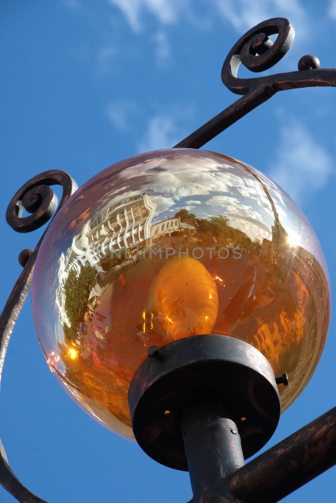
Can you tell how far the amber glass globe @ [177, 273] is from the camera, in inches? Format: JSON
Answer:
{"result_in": 49}
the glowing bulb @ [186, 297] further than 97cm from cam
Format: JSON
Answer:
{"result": true}
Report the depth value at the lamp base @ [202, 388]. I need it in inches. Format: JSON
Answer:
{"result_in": 48}
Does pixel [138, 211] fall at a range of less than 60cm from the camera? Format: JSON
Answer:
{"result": false}
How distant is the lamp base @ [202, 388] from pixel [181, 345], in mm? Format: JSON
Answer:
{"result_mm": 61}
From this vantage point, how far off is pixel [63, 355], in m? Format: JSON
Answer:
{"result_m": 1.32}
